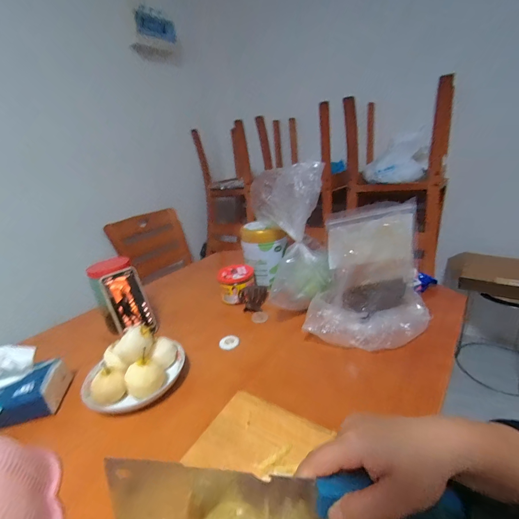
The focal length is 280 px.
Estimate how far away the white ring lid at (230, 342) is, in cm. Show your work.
Opposite edges: (218, 342), (239, 342)
True size ≈ 4.5 cm
Size in pixels = 239 − 218 = 21 px
Distance = focal length × true size / size in pixels = 280 × 4.5 / 21 = 60.0 cm
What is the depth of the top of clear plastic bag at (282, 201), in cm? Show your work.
Opposite edges: (297, 162), (297, 241)
True size ≈ 18.5 cm
Size in pixels = 241 − 162 = 79 px
Distance = focal length × true size / size in pixels = 280 × 18.5 / 79 = 65.6 cm
